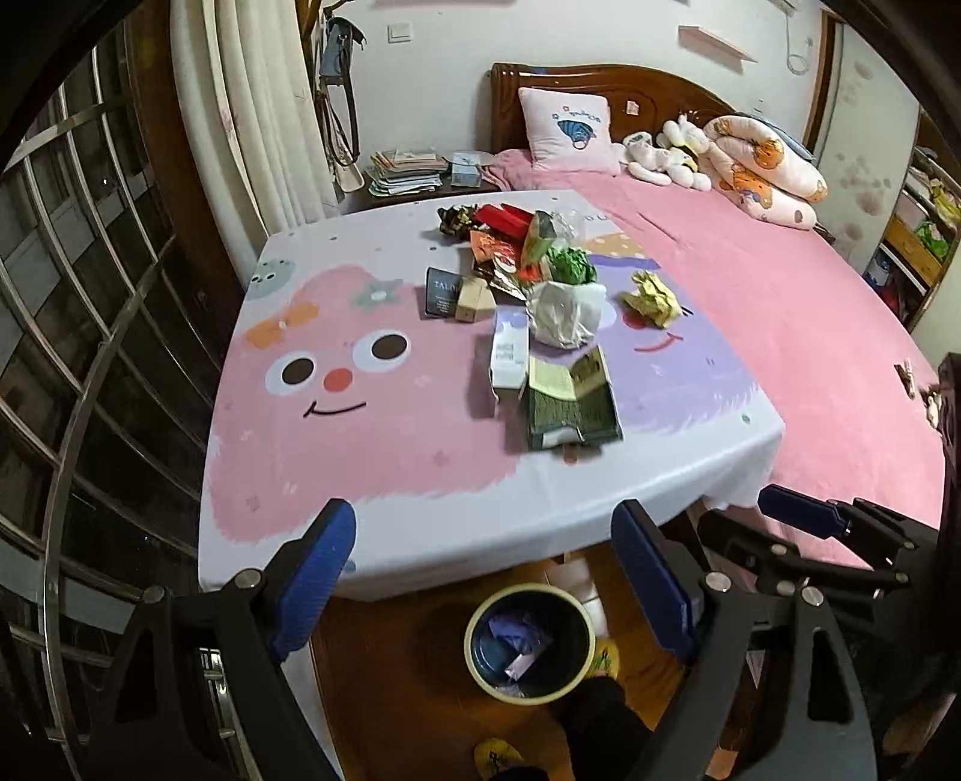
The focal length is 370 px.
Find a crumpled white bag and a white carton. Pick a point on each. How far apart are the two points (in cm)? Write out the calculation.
Crumpled white bag: at (564, 313), depth ≈ 36.9 cm
White carton: at (509, 355), depth ≈ 35.6 cm
Offset in the image plane ≈ 7.6 cm
Depth offset = 36.9 - 35.6 = 1.3 cm
Distance = √(offset in the image plane² + depth offset²) = √(7.6² + 1.3²) = 7.7 cm
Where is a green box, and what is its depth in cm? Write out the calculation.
Pixel: (571, 402)
Opposite edges: (527, 405), (612, 395)
Span in the image = √((612 - 527)² + (405 - 395)²) = 86 px
Physical span ≈ 7.8 cm
Depth = focal length × physical span / span in the image = 370 × 7.8 / 86 = 33.6 cm
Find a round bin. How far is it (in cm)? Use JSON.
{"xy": [532, 643], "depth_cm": 71.7}
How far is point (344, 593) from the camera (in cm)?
29.5
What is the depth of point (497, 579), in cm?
86.0
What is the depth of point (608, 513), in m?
0.306
